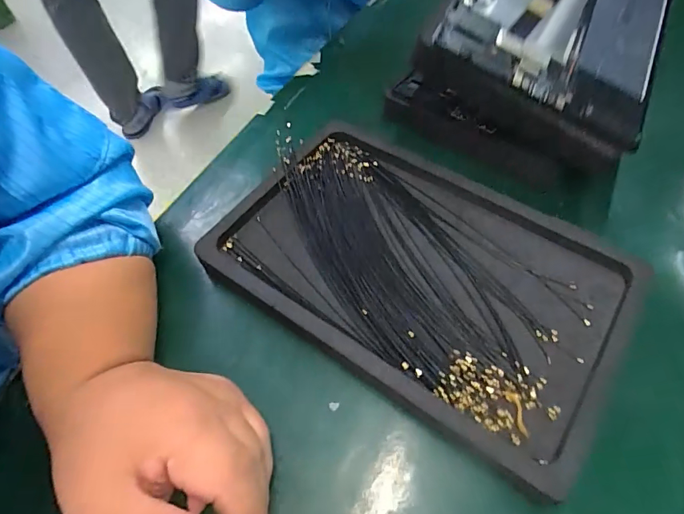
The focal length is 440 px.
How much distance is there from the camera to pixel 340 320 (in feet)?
0.86

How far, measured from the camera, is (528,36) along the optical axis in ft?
0.96

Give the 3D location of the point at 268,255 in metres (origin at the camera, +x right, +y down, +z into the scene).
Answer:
(-0.048, -0.001, 0.292)

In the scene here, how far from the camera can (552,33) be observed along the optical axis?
29.6 centimetres

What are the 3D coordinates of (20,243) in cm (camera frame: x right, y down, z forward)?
(-16.0, -0.7, 22.5)

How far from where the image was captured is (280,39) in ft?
2.02

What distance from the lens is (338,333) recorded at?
25.5cm

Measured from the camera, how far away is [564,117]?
0.28 metres

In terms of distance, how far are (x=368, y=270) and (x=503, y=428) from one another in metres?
0.12

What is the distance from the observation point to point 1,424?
0.27 m

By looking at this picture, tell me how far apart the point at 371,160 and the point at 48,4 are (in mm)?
1424

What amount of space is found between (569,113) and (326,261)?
184 millimetres

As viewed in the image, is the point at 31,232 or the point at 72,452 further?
the point at 31,232

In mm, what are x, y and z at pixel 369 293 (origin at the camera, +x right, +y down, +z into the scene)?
(17, 22, 271)

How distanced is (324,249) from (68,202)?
145 millimetres

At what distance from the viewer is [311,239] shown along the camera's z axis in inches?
11.66

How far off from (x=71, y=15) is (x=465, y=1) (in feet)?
4.64

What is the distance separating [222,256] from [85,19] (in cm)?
137.7

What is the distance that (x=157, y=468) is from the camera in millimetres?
177

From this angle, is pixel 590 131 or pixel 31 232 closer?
pixel 31 232

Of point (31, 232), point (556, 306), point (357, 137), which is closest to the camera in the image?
point (31, 232)

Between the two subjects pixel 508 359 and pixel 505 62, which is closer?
pixel 508 359

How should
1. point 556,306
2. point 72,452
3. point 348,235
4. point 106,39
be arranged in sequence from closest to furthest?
point 72,452
point 556,306
point 348,235
point 106,39
